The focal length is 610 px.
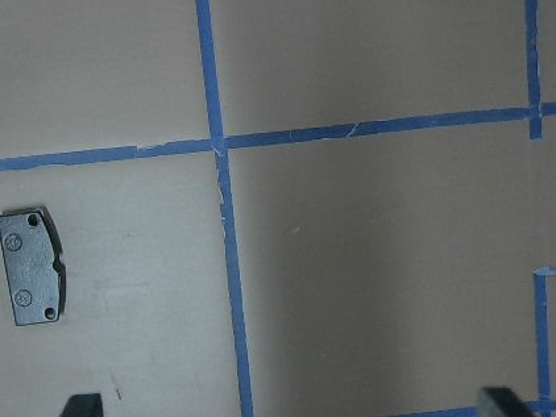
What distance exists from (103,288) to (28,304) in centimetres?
5.9

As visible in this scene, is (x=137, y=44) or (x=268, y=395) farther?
(x=268, y=395)

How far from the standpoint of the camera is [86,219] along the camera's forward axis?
471 millimetres

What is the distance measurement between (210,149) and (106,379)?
0.676 ft

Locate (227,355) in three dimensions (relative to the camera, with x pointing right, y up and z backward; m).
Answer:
(-0.041, -0.119, -0.496)

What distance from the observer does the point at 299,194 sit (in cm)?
47.7

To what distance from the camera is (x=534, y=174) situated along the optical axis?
1.591ft

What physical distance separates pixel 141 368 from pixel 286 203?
0.587 feet

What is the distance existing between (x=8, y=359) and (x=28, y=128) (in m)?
0.189

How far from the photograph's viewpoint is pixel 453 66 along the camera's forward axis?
0.468 metres

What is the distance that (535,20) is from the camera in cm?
46.6

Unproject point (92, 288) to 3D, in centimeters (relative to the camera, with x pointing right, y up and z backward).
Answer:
(-14.7, -6.4, -48.1)

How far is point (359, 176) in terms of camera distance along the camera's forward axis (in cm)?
47.8

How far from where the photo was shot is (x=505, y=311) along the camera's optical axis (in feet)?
1.646

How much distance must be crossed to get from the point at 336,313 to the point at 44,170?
0.841ft

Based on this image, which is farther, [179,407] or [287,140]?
[179,407]

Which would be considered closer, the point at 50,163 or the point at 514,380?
the point at 50,163

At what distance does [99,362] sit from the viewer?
49.1 centimetres

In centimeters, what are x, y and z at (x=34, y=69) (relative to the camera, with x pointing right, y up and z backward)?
(-18.5, 10.6, -45.0)

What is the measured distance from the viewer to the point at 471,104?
47.3cm

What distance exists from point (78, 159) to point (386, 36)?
253 mm
